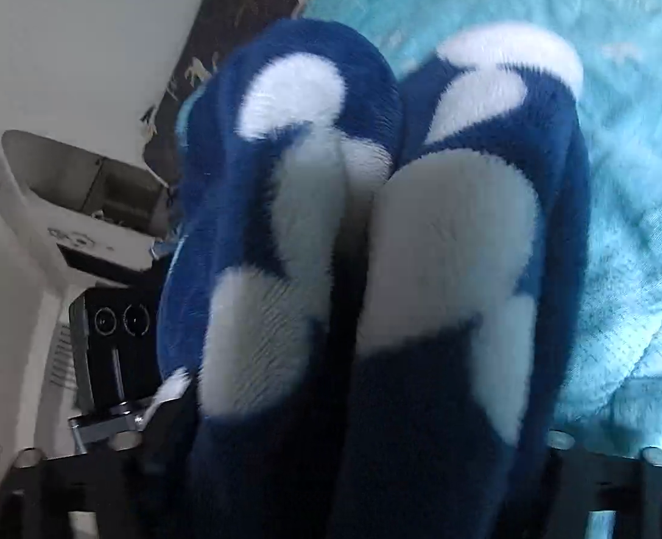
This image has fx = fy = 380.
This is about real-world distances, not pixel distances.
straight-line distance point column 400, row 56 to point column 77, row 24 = 61 in
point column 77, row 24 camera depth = 40 in
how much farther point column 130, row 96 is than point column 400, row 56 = 43 in
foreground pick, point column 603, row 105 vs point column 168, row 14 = Point column 603, row 105
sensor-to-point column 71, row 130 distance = 62 in
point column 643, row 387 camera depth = 3 in
